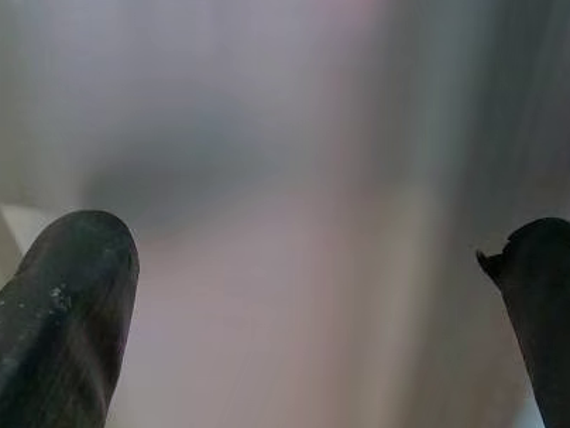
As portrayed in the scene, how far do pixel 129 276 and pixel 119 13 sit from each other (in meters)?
0.048

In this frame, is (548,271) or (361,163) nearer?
(548,271)

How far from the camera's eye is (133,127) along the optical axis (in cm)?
11.0

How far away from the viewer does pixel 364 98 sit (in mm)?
110

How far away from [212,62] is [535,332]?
7.3cm

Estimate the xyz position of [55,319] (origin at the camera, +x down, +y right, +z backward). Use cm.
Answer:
(1.3, -2.7, -6.7)

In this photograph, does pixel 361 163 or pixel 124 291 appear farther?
pixel 361 163

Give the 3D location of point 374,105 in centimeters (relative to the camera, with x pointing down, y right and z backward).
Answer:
(-2.1, 1.8, -11.1)

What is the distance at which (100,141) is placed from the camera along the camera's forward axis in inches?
4.41

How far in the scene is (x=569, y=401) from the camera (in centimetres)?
7.9

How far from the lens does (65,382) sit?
0.220 feet

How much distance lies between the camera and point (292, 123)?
0.112 meters

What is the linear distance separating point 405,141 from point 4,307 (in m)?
0.080

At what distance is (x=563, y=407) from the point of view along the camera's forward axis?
0.262 ft

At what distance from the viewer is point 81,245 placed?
8.1 cm

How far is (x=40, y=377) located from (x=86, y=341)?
0.038 ft

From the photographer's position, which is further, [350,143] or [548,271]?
[350,143]

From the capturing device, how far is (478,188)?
117mm

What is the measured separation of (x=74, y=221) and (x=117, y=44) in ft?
0.118

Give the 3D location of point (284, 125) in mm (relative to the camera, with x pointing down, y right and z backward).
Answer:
(-17, 0, -112)
